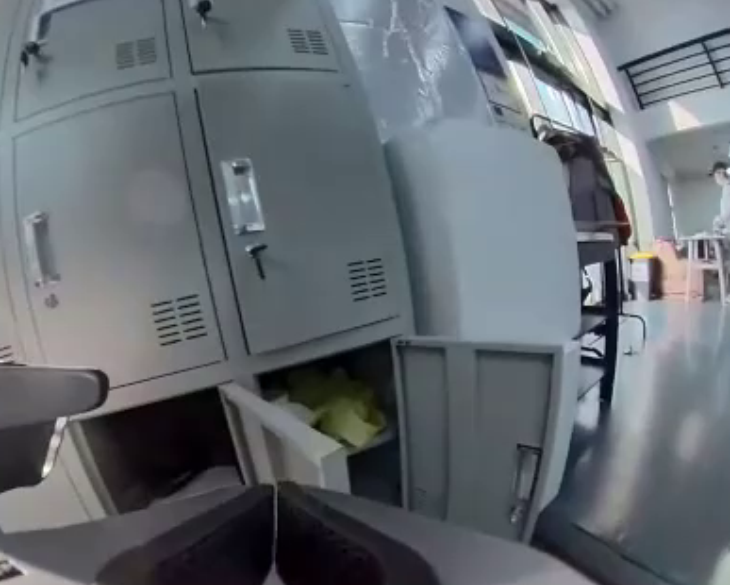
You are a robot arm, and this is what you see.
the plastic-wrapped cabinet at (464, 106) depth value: 0.528 meters
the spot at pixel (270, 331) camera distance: 0.374 meters
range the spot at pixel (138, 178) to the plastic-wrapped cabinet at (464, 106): 0.570 meters
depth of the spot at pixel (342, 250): 0.436 meters
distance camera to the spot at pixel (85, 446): 0.234 meters
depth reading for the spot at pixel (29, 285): 0.212 meters
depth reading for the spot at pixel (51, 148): 0.233 meters
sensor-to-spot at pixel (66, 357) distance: 0.234 meters
